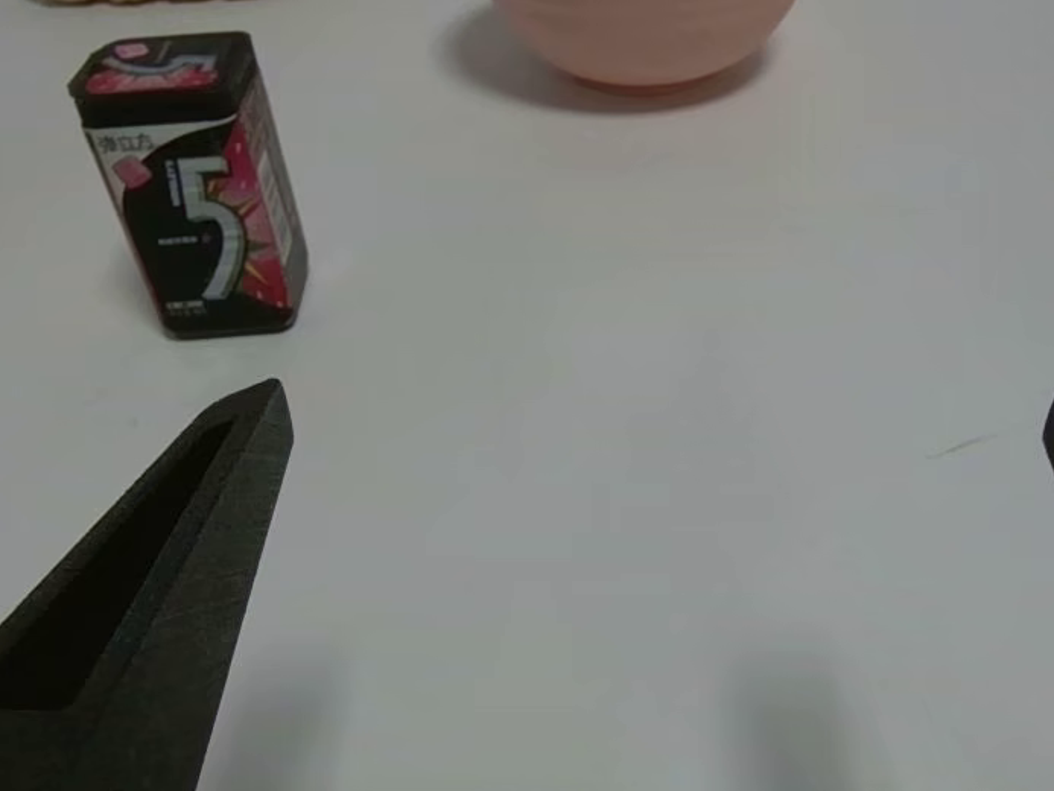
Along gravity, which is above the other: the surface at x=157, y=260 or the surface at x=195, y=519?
the surface at x=195, y=519
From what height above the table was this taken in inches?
7.3 in
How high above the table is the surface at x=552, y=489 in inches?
0.0 in
